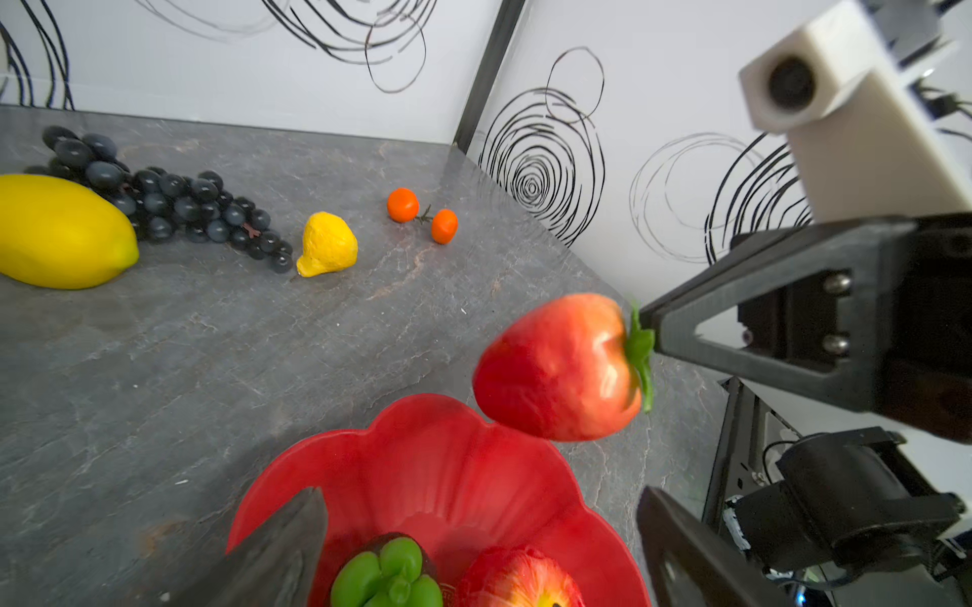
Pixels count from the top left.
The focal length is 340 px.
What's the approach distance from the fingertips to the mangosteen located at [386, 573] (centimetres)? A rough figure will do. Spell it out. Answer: Three centimetres.
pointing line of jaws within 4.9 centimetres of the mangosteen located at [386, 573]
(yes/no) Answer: No.
